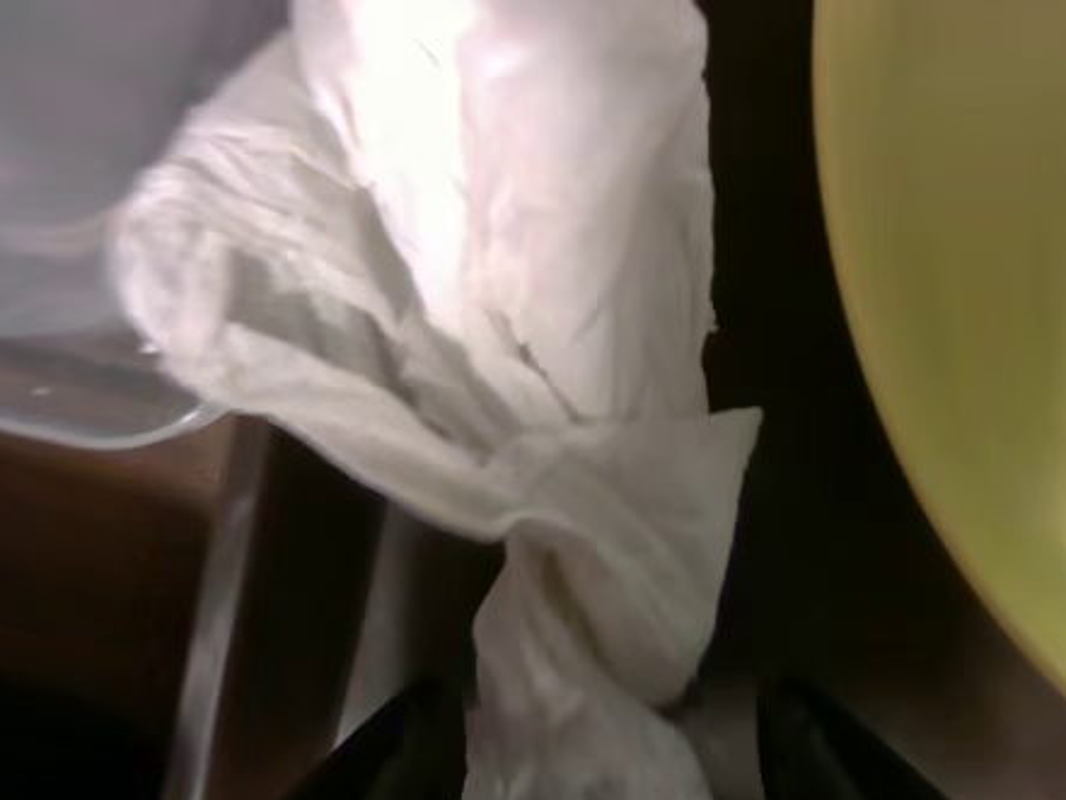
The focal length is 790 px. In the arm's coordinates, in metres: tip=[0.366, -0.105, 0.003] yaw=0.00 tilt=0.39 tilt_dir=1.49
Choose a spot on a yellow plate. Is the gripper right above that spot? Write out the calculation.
Yellow plate: at (980, 95)
Where the gripper would land: (595, 715)
Error right in the image ≈ 0.046 m
Error up in the image ≈ 0.075 m
Image right, in the arm's axes = (cos(yaw), sin(yaw)) = (cos(0.00), sin(0.00)) = (1.000, 0.000)
Image up, in the arm's axes = (-sin(yaw), cos(yaw)) = (0.000, 1.000)
Move = error right × image right + error up × image up = 0.046 × (1.000, 0.000) + 0.075 × (0.000, 1.000) = (0.046, 0.075) m
Goal = tip + move = (0.366, -0.105) + (0.046, 0.075) = (0.412, -0.030) m
Length of the move = √(0.046² + 0.075²) = 0.088 m
Lined up (within 0.02 m)? 0.088 ≥ 0.02, so no
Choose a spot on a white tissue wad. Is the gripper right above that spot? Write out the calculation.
White tissue wad: at (412, 257)
Where the gripper would land: (595, 715)
Error right in the image ≈ -0.020 m
Error up in the image ≈ 0.053 m
Image right, in the arm's axes = (cos(yaw), sin(yaw)) = (cos(0.00), sin(0.00)) = (1.000, 0.000)
Image up, in the arm's axes = (-sin(yaw), cos(yaw)) = (0.000, 1.000)
Move = error right × image right + error up × image up = -0.020 × (1.000, 0.000) + 0.053 × (0.000, 1.000) = (-0.020, 0.053) m
Goal = tip + move = (0.366, -0.105) + (-0.020, 0.053) = (0.346, -0.052) m
Length of the move = √((-0.020)² + 0.053²) = 0.057 m
Lined up (within 0.02 m)? 0.057 ≥ 0.02, so no
